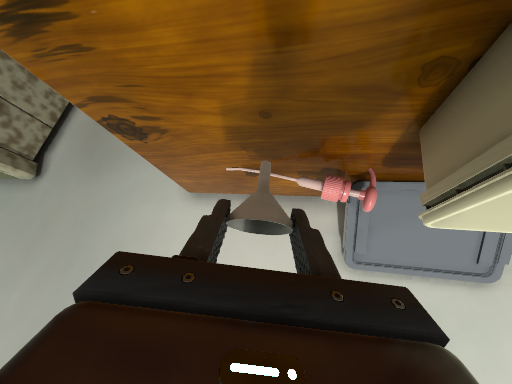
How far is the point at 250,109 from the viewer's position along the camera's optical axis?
0.209m

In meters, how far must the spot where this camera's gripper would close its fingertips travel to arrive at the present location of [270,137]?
0.123

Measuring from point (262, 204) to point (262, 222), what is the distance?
3.9 centimetres

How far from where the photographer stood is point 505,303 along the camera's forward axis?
0.968ft

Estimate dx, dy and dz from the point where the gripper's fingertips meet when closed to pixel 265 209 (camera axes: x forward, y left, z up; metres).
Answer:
(-0.033, -0.003, 0.007)

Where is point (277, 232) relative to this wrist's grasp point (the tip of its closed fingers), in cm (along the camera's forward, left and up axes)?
(0.1, -1.4, -1.5)

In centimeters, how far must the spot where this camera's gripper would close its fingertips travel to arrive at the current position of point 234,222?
2.2

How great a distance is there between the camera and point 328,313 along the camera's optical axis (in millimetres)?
60

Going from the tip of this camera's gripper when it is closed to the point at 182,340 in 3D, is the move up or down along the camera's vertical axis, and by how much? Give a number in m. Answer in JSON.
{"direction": "down", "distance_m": 0.017}

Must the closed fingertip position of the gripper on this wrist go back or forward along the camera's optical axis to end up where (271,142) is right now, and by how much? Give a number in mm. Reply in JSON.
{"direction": "forward", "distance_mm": 94}

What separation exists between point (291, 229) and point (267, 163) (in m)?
0.057

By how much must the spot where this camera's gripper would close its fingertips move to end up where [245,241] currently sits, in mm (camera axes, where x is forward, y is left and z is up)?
(248, 25, -84)

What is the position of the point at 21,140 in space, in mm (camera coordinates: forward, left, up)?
(600, 713, 157)

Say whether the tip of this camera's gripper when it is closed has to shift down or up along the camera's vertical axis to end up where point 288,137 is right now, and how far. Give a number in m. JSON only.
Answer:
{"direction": "up", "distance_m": 0.086}

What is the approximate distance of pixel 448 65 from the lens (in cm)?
14.7

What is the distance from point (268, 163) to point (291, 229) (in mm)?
57

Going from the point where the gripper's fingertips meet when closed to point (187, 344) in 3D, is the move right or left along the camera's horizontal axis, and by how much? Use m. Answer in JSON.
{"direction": "left", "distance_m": 0.020}

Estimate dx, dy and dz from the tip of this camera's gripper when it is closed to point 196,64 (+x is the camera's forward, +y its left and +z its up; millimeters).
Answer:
(6, 54, 128)

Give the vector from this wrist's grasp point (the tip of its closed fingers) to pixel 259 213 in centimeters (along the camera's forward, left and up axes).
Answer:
(-3.6, 0.1, 0.5)

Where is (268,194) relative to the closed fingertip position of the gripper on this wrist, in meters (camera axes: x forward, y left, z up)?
(-0.015, -0.006, 0.017)
